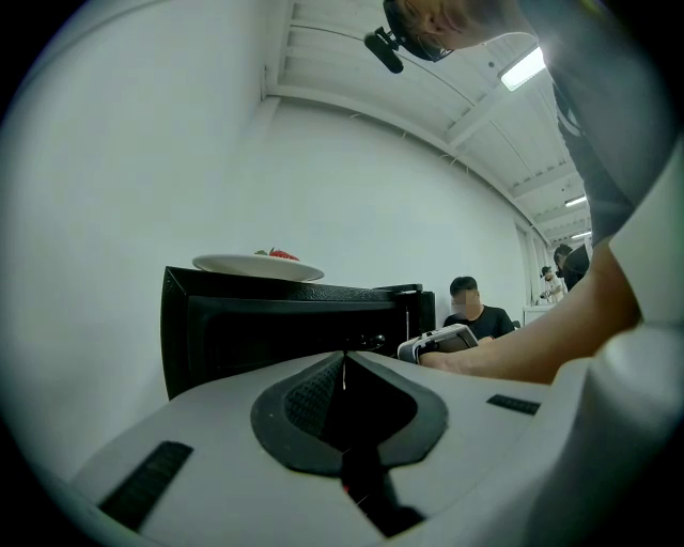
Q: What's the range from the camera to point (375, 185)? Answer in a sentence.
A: The range from the camera to point (375, 185) is 112 cm.
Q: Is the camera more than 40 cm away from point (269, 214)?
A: yes
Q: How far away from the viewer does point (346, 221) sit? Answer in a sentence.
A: Along the camera's viewing axis, point (346, 221) is 103 cm out.
